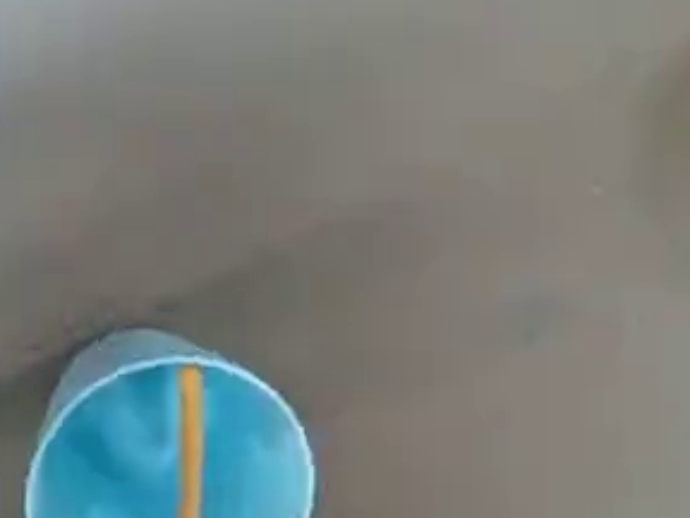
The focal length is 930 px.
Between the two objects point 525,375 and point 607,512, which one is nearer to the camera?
point 525,375

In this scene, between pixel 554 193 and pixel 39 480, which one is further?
pixel 554 193

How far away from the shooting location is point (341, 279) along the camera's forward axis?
0.327m

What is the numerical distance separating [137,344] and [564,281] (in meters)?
0.167

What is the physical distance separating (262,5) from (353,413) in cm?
14.7

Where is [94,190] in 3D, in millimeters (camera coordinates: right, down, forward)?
(-80, -22, 291)

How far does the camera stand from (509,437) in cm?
36.7

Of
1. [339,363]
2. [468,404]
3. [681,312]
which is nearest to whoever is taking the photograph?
[339,363]

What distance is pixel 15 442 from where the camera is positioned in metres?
0.301

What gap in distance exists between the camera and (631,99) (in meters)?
0.350

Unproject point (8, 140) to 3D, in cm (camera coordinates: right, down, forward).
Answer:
(-10.4, -3.7, 27.9)

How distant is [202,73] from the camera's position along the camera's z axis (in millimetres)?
295

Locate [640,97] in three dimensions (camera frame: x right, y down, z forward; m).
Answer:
(0.105, -0.058, 0.351)

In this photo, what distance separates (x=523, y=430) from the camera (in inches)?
14.52

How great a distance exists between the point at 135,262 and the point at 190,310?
25 mm

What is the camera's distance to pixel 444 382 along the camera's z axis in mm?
351

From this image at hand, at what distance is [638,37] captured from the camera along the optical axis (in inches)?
13.58

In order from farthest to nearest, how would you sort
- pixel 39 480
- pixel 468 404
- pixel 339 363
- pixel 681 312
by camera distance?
pixel 681 312, pixel 468 404, pixel 339 363, pixel 39 480

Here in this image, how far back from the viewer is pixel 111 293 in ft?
0.986

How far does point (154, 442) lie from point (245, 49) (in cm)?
13.4

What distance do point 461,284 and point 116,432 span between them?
134mm

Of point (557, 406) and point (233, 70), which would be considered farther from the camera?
point (557, 406)

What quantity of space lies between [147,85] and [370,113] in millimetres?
75
